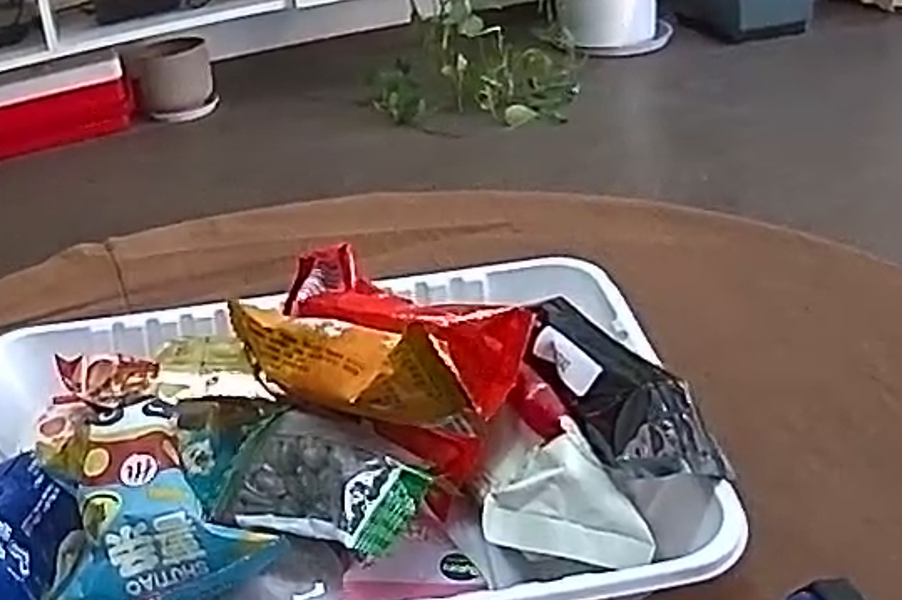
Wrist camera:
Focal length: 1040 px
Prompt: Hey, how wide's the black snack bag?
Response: 3.9 centimetres

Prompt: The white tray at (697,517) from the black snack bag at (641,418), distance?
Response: 4.5 centimetres

